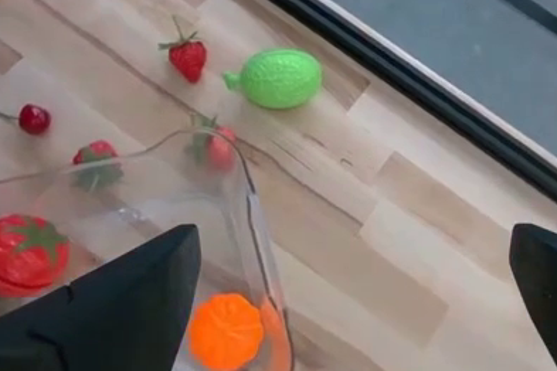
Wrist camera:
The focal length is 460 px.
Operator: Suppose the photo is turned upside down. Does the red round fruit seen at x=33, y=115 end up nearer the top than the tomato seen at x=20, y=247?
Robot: no
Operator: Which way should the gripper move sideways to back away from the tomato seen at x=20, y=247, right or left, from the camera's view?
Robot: right
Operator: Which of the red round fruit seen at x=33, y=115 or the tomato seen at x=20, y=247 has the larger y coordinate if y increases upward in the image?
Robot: the red round fruit
